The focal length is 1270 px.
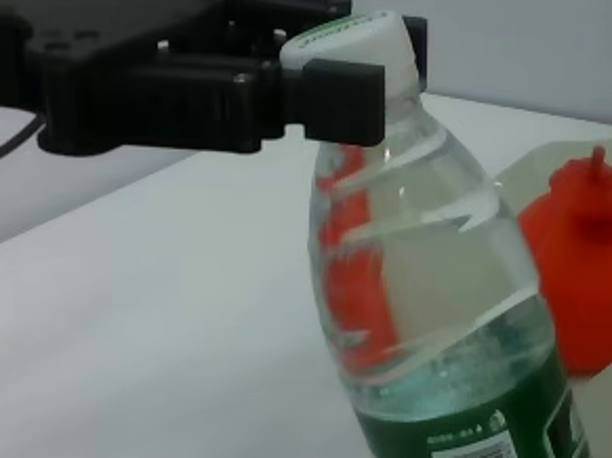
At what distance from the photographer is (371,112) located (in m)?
0.301

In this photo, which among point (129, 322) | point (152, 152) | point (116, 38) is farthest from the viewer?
point (152, 152)

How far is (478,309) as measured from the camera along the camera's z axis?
0.317 m

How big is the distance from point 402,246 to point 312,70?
49 millimetres

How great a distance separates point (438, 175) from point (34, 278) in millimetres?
543

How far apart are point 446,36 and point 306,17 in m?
0.514

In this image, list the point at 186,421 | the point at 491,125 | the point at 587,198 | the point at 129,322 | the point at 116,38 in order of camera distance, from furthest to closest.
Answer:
the point at 491,125
the point at 129,322
the point at 186,421
the point at 587,198
the point at 116,38

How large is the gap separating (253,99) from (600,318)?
0.706 feet

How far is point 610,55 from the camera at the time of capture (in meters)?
0.711

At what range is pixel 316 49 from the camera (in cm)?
30.9

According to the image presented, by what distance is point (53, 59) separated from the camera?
0.313 m

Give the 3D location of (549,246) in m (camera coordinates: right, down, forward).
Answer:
(0.093, 0.007, 0.481)

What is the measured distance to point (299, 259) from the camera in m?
0.706

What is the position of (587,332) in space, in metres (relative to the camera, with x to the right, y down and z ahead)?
(0.106, 0.039, 0.473)

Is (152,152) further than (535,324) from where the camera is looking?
Yes

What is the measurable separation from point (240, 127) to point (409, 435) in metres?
0.091

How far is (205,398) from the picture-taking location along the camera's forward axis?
0.589 metres

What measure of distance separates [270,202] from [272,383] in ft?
0.800

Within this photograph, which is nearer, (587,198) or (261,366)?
(587,198)

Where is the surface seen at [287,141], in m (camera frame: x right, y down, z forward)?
(-0.013, -0.062, 0.916)

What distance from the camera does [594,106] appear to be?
2.452 feet

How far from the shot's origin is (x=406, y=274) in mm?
317
